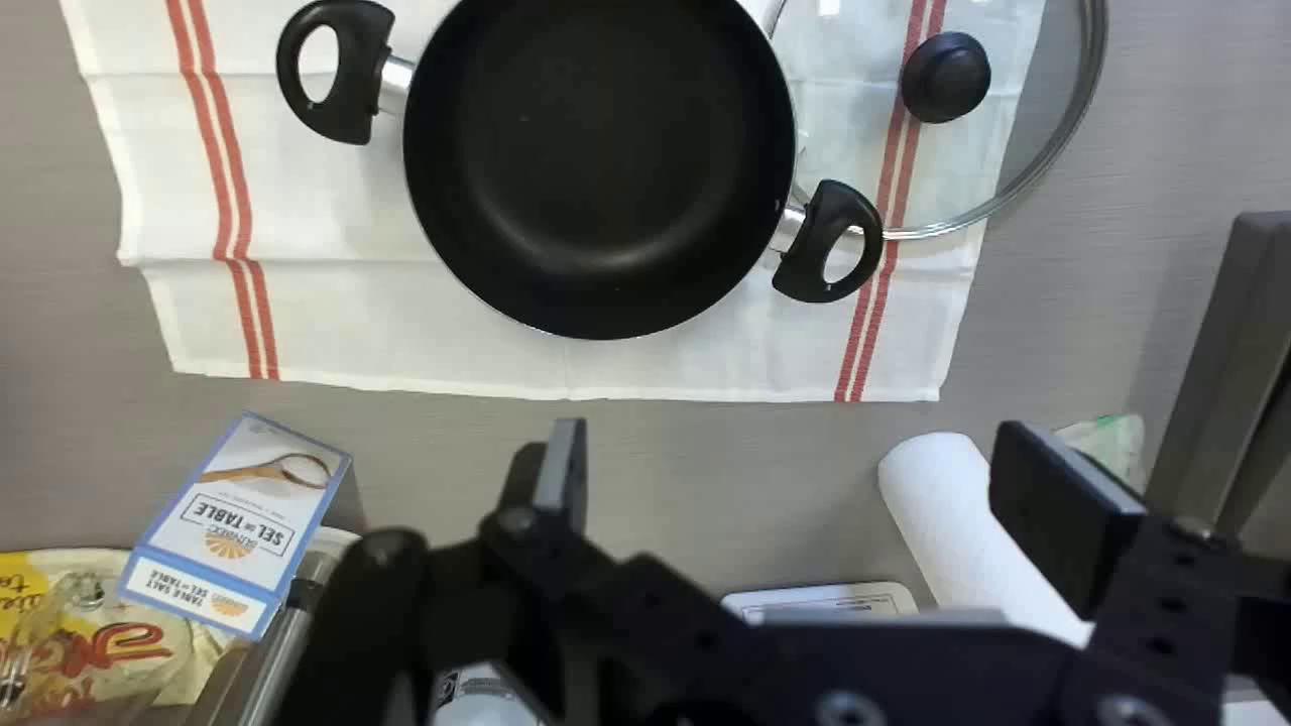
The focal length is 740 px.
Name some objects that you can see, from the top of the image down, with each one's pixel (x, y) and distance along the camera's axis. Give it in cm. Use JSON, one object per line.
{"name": "glass pot lid", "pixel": [941, 113], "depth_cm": 50.9}
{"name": "black frying pan", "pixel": [585, 168], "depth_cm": 56.6}
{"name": "white striped towel", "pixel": [263, 245], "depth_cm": 55.7}
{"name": "white paper towel roll", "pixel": [934, 487], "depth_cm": 64.5}
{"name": "yellow food bag", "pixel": [84, 659], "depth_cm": 75.6}

